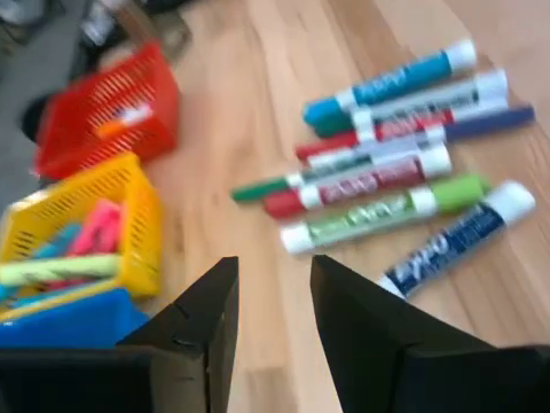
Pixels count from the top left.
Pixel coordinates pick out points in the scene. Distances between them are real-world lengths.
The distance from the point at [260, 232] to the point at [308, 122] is 0.09 m.
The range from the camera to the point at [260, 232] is 0.27 m.
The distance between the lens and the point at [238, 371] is 0.23 m.
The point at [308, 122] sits 0.29 m from the camera.
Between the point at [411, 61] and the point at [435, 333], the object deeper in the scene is the point at [411, 61].
